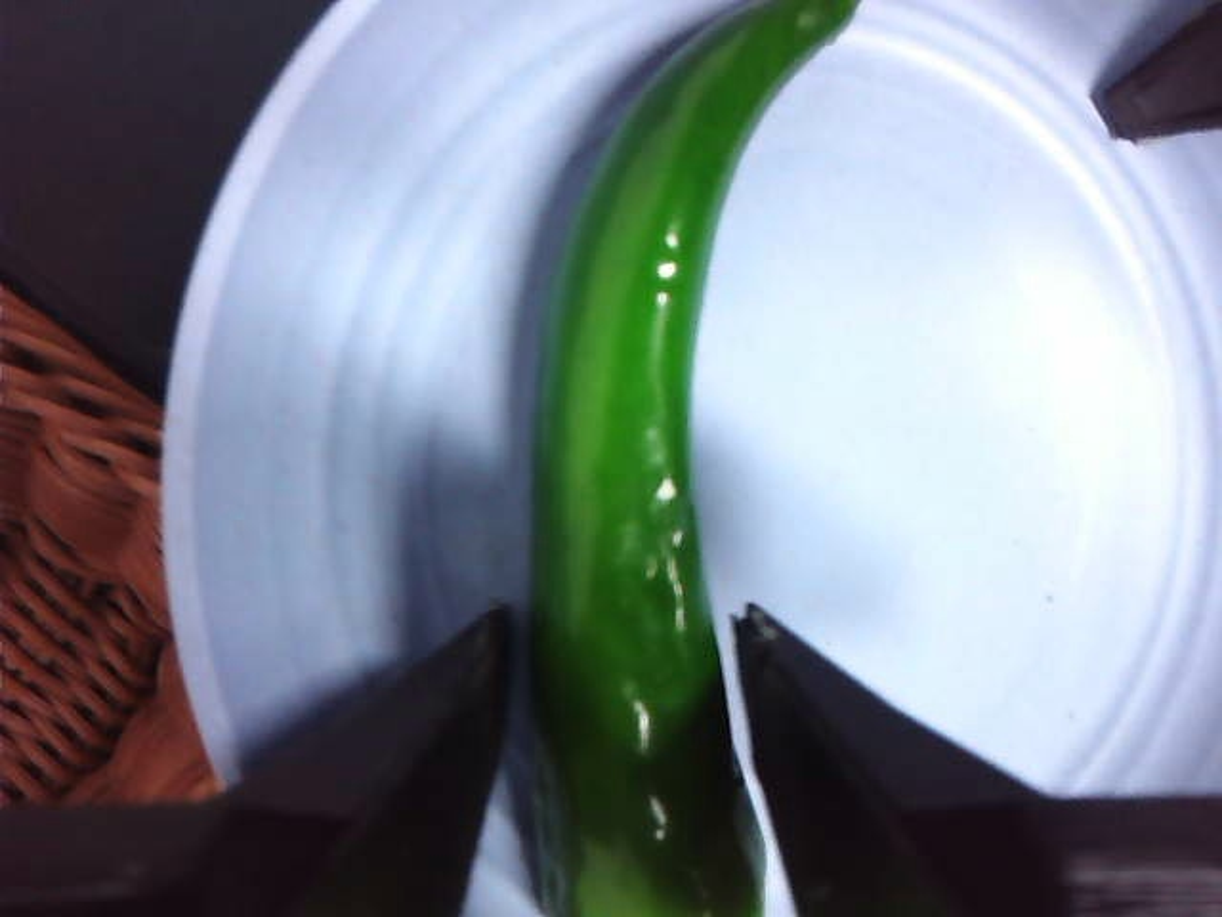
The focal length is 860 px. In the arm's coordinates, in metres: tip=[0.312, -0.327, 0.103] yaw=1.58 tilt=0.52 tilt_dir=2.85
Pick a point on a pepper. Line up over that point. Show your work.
Pepper: at (646, 822)
Going straight down, the gripper lands at: (624, 635)
Gap right in the picture ≈ 0.000 m
Gap up in the picture ≈ -0.023 m
Picture right, in the arm's axes = (cos(yaw), sin(yaw)) = (cos(1.58), sin(1.58)) = (-0.009, 1.000)
Picture up, in the arm's axes = (-sin(yaw), cos(yaw)) = (-1.000, -0.009)
Move = gap right × picture right + gap up × picture up = 0.000 × (-0.009, 1.000) + (-0.023) × (-1.000, -0.009) = (0.023, 0.000) m
Target = tip + move = (0.312, -0.327) + (0.023, 0.000) = (0.335, -0.327) m
Length of the move = √(0.023² + 0.000²) = 0.023 m
Lined up before the move (within 0.02 m)? 0.023 ≥ 0.02, so no
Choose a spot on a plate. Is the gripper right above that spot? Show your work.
Plate: at (957, 421)
Going straight down, the gripper lands at: (624, 635)
Gap right in the picture ≈ 0.069 m
Gap up in the picture ≈ 0.039 m
Picture right, in the arm's axes = (cos(yaw), sin(yaw)) = (cos(1.58), sin(1.58)) = (-0.009, 1.000)
Picture up, in the arm's axes = (-sin(yaw), cos(yaw)) = (-1.000, -0.009)
Move = gap right × picture right + gap up × picture up = 0.069 × (-0.009, 1.000) + 0.039 × (-1.000, -0.009) = (-0.040, 0.069) m
Target = tip + move = (0.312, -0.327) + (-0.040, 0.069) = (0.272, -0.258) m
Length of the move = √((-0.040)² + 0.069²) = 0.080 m
Lined up (within 0.02 m)? 0.080 ≥ 0.02, so no
